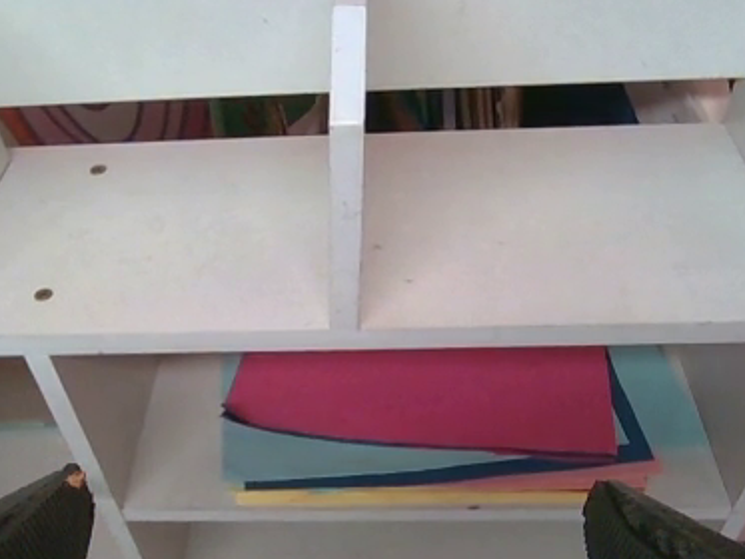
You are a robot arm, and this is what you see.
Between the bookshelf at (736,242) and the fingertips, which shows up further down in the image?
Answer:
the fingertips
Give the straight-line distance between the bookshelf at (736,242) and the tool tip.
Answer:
0.260 m
